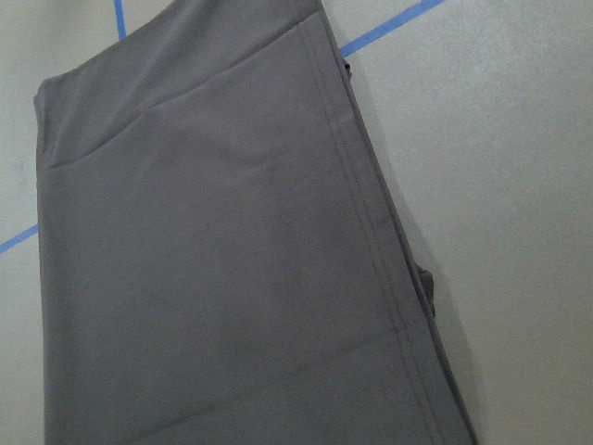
Can you measure the shirt at (213, 260) to point (535, 183) in centimetres? 23.1 centimeters
I'm wondering how far point (173, 102) is from point (409, 363). (in centimetres) 30.5 centimeters
Determine whether point (173, 102) is positioned farther from the camera than the shirt at (213, 260). Answer yes or no. Yes
What's the straight distance from point (451, 68) over to point (574, 251) in centimetres? 14.1 centimeters
I want the one farther from the camera, point (1, 331) or point (451, 68). Point (1, 331)
From the camera's point of view, is point (535, 183) or point (336, 144) farther away? Point (336, 144)
Where along the depth axis is point (409, 363), counting from the camera in centimetres? 25.7 centimeters
